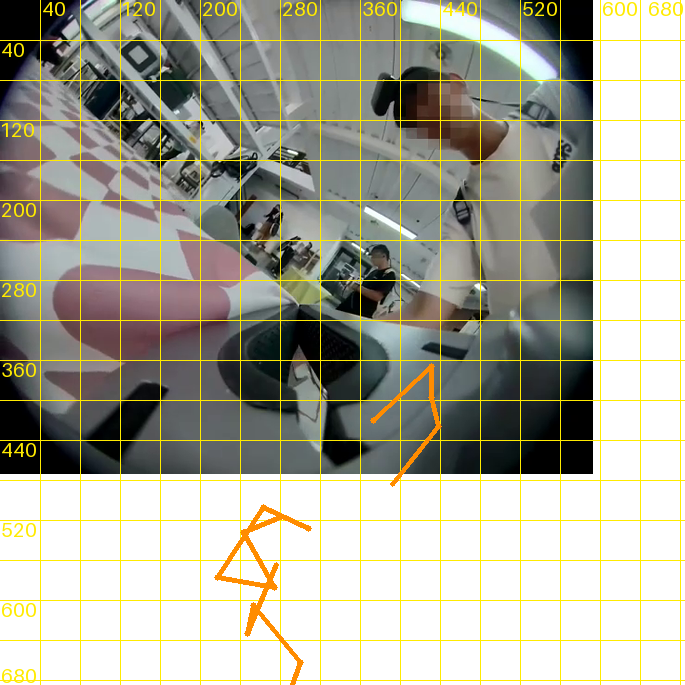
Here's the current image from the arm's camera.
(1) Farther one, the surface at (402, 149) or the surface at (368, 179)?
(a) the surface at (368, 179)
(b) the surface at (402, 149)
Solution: a
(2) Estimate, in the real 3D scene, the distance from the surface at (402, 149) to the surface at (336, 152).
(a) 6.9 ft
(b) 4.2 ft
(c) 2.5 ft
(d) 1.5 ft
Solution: b
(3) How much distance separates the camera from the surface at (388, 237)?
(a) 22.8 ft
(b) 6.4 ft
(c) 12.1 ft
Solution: c
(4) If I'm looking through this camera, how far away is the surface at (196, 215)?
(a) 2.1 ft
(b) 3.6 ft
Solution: b
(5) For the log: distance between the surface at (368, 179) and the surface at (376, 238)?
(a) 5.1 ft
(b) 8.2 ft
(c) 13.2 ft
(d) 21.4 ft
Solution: b
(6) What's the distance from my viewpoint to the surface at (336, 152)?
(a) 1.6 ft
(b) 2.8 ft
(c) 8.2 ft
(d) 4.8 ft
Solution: c
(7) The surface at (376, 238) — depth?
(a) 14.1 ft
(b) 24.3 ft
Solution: a
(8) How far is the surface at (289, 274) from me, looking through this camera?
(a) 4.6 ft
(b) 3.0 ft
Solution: a
